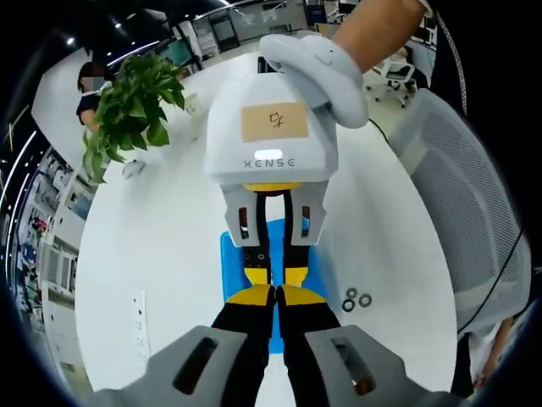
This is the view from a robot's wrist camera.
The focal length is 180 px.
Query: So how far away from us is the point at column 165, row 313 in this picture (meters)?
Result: 0.241m.
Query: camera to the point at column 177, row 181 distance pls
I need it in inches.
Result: 15.9in.
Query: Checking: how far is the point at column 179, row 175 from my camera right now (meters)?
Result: 0.415m.
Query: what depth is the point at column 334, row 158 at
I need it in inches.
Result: 2.9in.
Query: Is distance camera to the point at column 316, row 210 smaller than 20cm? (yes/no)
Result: Yes.
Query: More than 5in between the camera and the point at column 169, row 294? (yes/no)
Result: Yes.
